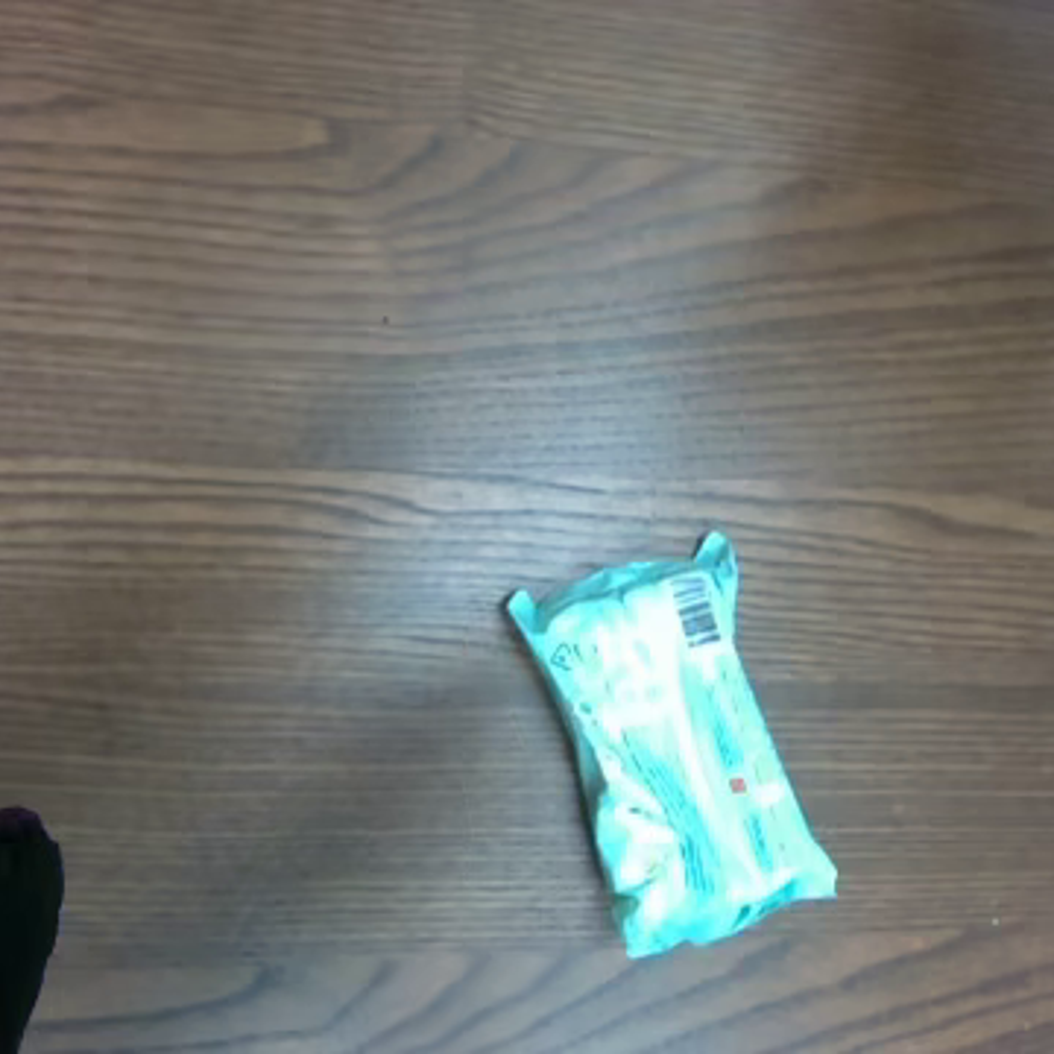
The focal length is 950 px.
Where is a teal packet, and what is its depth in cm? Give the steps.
Pixel: (709, 850)
Endpoints: (616, 569), (733, 931)
Apparent size = √((733 - 616)² + (931 - 569)²) = 380 px
Actual size ≈ 12.4 cm
Distance from the camera = focal length × actual size / apparent size = 950 × 12.4 / 380 = 31.0 cm
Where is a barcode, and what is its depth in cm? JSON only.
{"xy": [689, 587], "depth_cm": 32.0}
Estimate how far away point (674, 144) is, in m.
0.353
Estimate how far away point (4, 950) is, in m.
0.084
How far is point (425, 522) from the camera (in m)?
0.326
